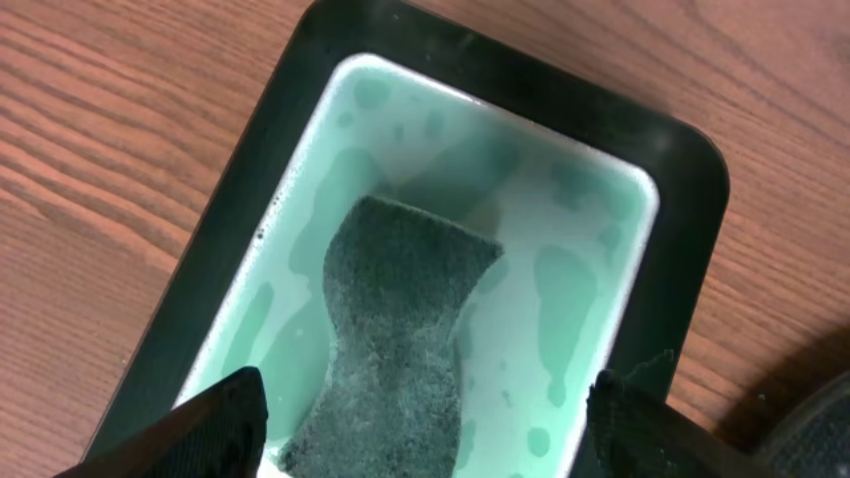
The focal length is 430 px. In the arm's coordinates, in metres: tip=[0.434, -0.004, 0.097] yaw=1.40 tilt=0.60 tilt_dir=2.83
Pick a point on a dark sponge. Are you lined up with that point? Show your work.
Dark sponge: pixel (392, 331)
Where the gripper would land, going straight down: (407, 354)
Error right in the picture ≈ -0.006 m
Error up in the picture ≈ 0.008 m
Picture right, in the arm's axes = (cos(yaw), sin(yaw)) = (cos(1.40), sin(1.40)) = (0.170, 0.985)
Picture up, in the arm's axes = (-sin(yaw), cos(yaw)) = (-0.985, 0.170)
Move = error right × picture right + error up × picture up = -0.006 × (0.170, 0.985) + 0.008 × (-0.985, 0.170) = (-0.009, -0.005) m
Goal = tip + move = (0.434, -0.004) + (-0.009, -0.005) = (0.425, -0.009) m
Length of the move = √((-0.009)² + (-0.005)²) = 0.010 m
Lined up (within 0.02 m)? 0.010 < 0.02, so yes
